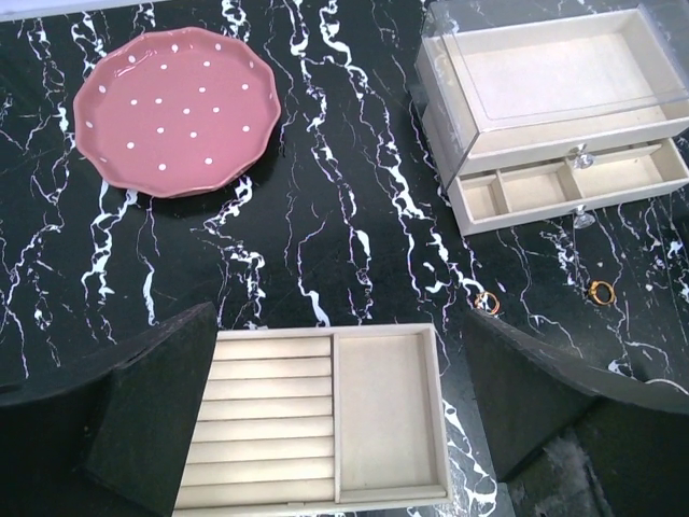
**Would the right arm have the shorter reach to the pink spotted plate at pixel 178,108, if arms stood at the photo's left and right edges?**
No

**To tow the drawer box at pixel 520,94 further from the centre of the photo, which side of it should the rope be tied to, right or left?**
Right

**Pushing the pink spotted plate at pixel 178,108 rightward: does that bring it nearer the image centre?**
Yes

